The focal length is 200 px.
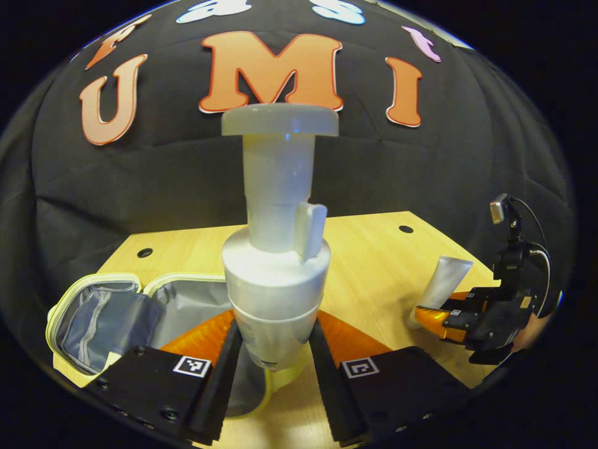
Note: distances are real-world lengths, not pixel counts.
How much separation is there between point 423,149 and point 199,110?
779mm

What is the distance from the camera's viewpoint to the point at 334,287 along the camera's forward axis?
0.41 metres

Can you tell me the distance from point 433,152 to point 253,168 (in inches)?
34.12

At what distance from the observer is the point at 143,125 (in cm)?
37.1

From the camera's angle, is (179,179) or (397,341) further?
(179,179)

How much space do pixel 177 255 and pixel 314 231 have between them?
0.58 metres

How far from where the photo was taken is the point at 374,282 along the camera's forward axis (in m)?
0.42

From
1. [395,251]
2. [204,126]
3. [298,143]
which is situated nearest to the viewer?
[298,143]

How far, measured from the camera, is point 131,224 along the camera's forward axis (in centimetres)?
54.8

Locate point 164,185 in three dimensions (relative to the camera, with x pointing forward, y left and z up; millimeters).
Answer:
(505, 413, 141)

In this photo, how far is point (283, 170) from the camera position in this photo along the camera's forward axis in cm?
6.5

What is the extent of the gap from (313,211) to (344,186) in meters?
0.62

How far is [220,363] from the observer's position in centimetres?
6.6

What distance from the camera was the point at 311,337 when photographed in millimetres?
106

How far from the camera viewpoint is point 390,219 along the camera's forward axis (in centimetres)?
73.7

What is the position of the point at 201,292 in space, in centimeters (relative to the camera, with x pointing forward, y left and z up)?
(34.3, 19.2, -15.6)

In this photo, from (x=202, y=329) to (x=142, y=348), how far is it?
46 millimetres

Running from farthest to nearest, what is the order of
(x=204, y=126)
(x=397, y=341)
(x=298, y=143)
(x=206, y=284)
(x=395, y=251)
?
(x=395, y=251) > (x=204, y=126) > (x=206, y=284) > (x=397, y=341) > (x=298, y=143)

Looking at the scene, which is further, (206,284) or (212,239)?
(212,239)

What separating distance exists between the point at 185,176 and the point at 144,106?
0.965ft

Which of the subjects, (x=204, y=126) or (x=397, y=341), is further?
(x=204, y=126)

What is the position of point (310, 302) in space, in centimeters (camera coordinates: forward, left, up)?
(8.5, -0.6, -4.0)

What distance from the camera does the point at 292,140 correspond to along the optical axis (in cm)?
6.0
